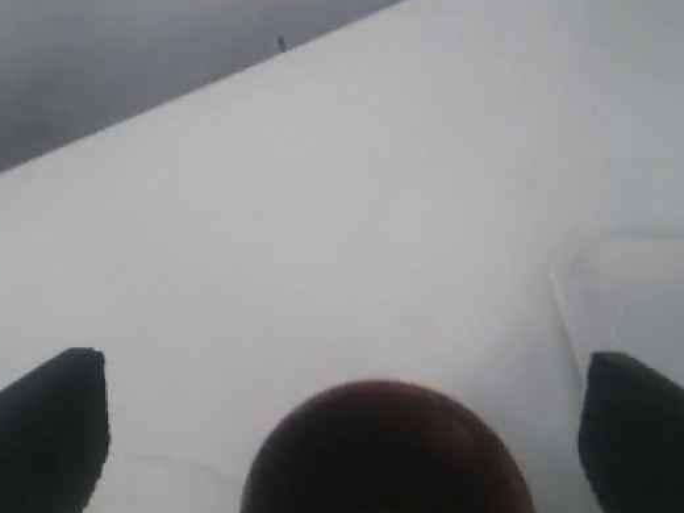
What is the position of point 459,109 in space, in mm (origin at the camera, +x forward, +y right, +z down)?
(402, 74, -92)

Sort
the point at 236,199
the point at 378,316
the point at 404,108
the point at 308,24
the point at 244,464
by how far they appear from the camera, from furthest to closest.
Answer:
the point at 308,24, the point at 404,108, the point at 236,199, the point at 378,316, the point at 244,464

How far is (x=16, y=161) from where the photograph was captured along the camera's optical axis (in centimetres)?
38.2

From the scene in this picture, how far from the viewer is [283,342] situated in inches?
10.84

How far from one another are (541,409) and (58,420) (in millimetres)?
198

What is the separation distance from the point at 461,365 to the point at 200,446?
10.6cm

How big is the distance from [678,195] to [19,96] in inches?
14.36

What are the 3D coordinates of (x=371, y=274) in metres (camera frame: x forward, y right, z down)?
(0.302, 0.014, 0.008)

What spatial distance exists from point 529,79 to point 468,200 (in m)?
0.14

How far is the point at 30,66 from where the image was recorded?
1.171 ft

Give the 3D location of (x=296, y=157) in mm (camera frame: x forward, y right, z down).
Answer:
(366, -26, -57)

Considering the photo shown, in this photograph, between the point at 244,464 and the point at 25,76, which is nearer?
the point at 244,464

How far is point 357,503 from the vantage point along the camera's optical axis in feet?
0.72

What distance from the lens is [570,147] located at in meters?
0.38

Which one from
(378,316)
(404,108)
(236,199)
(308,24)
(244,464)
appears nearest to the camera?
(244,464)

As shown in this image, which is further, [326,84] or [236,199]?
[326,84]

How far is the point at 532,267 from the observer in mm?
306

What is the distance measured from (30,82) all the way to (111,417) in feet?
0.70

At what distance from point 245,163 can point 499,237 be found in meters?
0.14

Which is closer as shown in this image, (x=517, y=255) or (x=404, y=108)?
(x=517, y=255)

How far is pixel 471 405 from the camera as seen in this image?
0.26 metres

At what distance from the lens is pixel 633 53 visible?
45.6 centimetres

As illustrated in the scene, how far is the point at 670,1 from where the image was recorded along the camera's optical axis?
0.51 meters
